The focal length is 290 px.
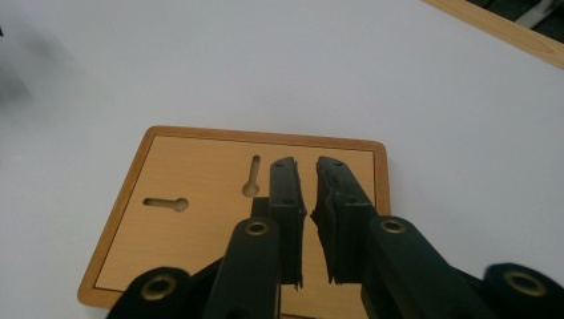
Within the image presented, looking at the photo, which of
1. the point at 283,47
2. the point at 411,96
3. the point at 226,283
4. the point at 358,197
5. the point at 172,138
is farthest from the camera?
the point at 283,47

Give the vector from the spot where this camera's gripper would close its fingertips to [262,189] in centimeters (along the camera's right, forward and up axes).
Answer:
(-2.1, 7.1, -1.3)

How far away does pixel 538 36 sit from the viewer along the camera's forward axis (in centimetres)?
28.1

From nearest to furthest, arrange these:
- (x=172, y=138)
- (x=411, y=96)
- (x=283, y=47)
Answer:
(x=172, y=138), (x=411, y=96), (x=283, y=47)

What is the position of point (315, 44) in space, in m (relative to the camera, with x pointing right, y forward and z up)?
(0.033, 0.277, 0.110)

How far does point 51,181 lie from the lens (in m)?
0.218

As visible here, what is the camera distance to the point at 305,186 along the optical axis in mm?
184

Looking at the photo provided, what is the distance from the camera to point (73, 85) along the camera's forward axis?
0.265 meters

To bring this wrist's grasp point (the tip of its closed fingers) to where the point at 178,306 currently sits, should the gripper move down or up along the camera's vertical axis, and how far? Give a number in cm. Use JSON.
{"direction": "down", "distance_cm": 2.0}

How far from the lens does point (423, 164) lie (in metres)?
0.212

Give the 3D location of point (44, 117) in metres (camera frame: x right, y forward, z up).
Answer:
(-0.205, 0.248, 0.036)

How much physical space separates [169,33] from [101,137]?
5.08 inches

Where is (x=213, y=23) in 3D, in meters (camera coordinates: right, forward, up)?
(-0.071, 0.299, 0.141)

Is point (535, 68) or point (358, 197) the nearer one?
point (358, 197)

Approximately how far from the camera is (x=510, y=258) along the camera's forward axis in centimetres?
17.8

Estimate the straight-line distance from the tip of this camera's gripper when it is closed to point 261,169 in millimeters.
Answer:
82

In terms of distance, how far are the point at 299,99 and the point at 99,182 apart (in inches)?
6.69

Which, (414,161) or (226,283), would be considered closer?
(226,283)

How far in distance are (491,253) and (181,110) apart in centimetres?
24.7

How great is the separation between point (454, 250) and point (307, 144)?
115 mm

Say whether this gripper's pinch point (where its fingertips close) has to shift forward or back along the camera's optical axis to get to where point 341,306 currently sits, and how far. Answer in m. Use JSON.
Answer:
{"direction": "forward", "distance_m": 0.037}

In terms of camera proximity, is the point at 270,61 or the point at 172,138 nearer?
the point at 172,138

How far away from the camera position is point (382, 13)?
0.295 m

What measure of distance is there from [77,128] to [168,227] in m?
0.140

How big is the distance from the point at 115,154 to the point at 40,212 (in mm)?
63

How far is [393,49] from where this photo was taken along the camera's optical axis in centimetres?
27.0

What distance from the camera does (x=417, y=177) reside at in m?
0.207
